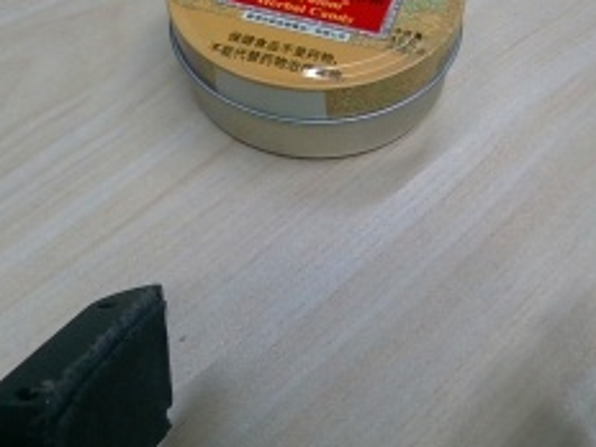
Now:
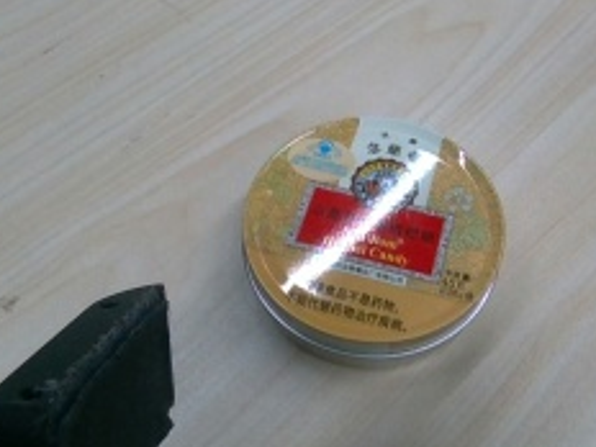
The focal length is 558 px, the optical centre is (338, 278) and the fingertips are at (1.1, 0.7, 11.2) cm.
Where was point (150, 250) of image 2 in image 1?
[73, 47]
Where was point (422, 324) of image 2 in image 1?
[365, 75]
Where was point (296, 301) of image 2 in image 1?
[221, 52]
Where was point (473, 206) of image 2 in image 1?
out of view
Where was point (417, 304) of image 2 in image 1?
[360, 57]
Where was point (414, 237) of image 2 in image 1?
[362, 0]
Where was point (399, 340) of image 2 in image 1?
[337, 89]
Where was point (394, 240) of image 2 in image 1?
[338, 1]
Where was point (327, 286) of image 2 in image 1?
[258, 39]
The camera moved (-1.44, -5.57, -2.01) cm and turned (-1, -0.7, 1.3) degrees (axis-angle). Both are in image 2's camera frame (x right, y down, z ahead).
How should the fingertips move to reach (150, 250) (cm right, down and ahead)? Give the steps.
Same point in image 1: (73, 47)
Lens distortion: small
Without the rotation = (73, 47) rotated by (1, 0.7, -1.3) degrees = (74, 43)
Parallax in y = 43 - 250 = -207 px
Pixels from centre = 43 - 278 = -235 px
Depth = (focal length × move down - pixels from centre × move ahead) / parallax = (558 × (-5.57) - (-235) × (-2.01)) / (-207) = (-3108.06 - 472.35) / (-207) = -3580.41 / (-207) = 17.3 cm
Right of the camera = (x - centre x) × depth / focal length = (150 - 338) × 17.3 / 558 = -5.8 cm
Down from the camera = (y - centre y) × depth / focal length = (250 - 278) × 17.3 / 558 = -0.9 cm
From the fingertips = (right, down, depth) - fingertips = (-5.8, -0.9, 17.3) - (1.1, 0.7, 11.2) = (-6.9, -1.6, 6.1) cm
Would the fingertips close on that exact spot? no
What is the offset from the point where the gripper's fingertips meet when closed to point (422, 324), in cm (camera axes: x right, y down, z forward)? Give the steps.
Same point in image 1: (365, 75)
Lens distortion: small
Without the rotation = (365, 75) rotated by (1, 0.7, -1.3) degrees = (367, 63)
Parallax in y = 63 - 324 = -261 px
Pixels from centre = 63 - 278 = -215 px
Depth = (focal length × move down - pixels from centre × move ahead) / parallax = (558 × (-5.57) - (-215) × (-2.01)) / (-261) = (-3108.06 - 432.15) / (-261) = -3540.21 / (-261) = 13.6 cm
Right of the camera = (x - centre x) × depth / focal length = (422 - 338) × 13.6 / 558 = 2.0 cm
Down from the camera = (y - centre y) × depth / focal length = (324 - 278) × 13.6 / 558 = 1.1 cm
From the fingertips = (right, down, depth) - fingertips = (2.0, 1.1, 13.6) - (1.1, 0.7, 11.2) = (0.9, 0.4, 2.4) cm
Would the fingertips close on that exact spot? no
